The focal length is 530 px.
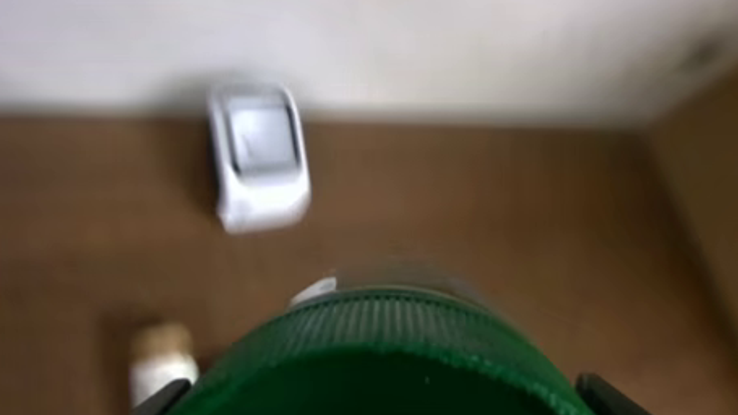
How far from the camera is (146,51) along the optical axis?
49.0 cm

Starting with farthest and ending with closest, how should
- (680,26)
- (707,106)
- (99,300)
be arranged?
(707,106) → (680,26) → (99,300)

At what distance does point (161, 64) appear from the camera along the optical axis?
511 millimetres

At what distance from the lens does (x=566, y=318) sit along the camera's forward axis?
738 mm

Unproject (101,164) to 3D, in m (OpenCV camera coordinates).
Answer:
(-0.267, -0.043, 0.536)

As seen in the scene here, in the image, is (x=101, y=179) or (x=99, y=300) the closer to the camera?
(x=99, y=300)

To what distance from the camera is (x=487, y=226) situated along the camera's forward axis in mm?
743

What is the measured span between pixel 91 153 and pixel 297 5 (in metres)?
0.254

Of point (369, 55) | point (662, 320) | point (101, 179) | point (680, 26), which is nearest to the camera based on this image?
point (101, 179)

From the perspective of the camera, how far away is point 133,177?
545 millimetres

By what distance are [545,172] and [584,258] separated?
152mm

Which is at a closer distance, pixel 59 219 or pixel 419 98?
pixel 59 219

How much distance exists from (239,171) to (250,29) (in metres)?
0.133

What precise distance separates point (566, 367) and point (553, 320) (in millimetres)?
65

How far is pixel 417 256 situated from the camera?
2.183 feet

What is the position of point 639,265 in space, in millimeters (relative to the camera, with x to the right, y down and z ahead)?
(459, 97, 870)

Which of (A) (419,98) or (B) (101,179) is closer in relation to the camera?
(B) (101,179)

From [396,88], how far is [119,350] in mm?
425

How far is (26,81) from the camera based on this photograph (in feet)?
1.597

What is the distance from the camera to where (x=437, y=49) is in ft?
1.991

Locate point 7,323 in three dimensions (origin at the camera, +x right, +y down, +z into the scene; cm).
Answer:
(-30.1, 9.7, 44.4)

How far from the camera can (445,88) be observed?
69.6cm

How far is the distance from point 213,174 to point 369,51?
21.7 centimetres
